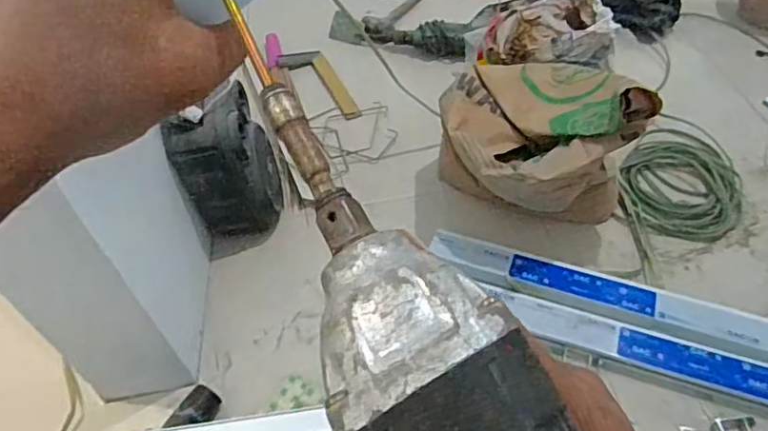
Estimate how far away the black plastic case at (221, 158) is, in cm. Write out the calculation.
Endpoints: (204, 109), (267, 233)
Real size ≈ 26.0 cm
Size in pixels = √((267 - 204)² + (233 - 109)²) = 139 px
Focal length ≈ 580 px
Distance from the camera = focal length × real size / size in pixels = 580 × 26.0 / 139 = 108.5 cm
